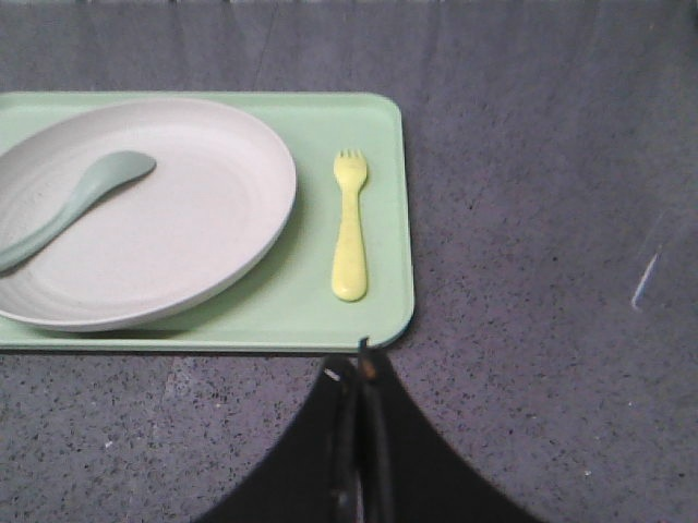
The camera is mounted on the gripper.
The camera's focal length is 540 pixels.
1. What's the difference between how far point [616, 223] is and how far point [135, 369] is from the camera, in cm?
7.6
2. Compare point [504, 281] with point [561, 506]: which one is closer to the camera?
point [561, 506]
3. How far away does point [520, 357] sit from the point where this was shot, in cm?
30.5
